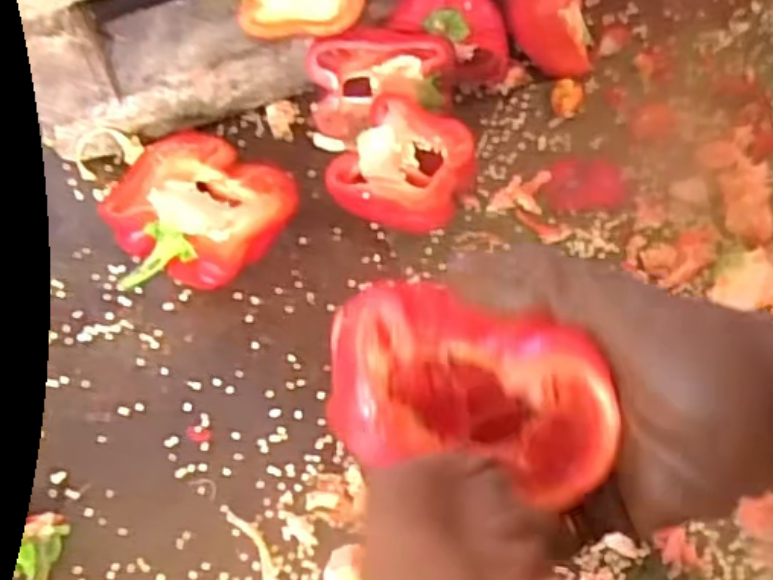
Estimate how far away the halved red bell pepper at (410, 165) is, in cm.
54.4
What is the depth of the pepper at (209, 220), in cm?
53.7
